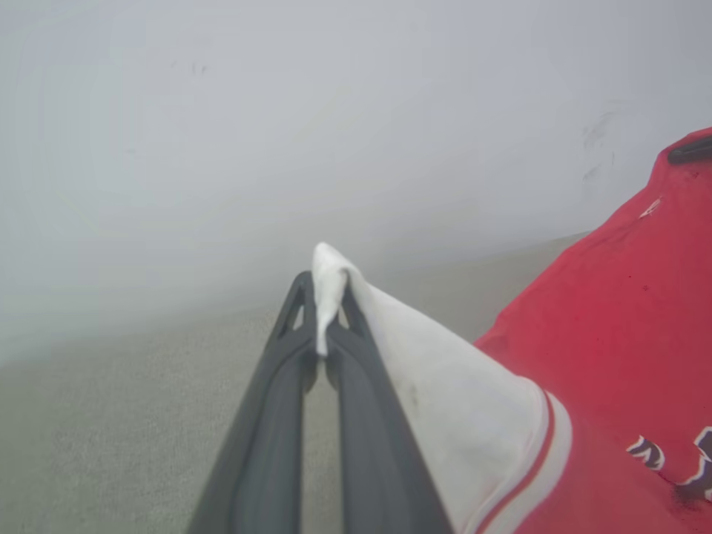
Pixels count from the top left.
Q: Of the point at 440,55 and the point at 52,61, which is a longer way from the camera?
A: The point at 440,55.
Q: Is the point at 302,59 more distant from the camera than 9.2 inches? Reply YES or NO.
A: YES.
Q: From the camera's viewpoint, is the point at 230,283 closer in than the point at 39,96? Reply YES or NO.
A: NO.
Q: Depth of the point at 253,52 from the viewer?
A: About 17.3 inches.
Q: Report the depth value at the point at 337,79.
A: About 19.2 inches.
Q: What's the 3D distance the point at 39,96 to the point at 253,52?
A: About 10.2 inches.
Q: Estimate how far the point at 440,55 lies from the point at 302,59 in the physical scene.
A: About 8.0 inches.
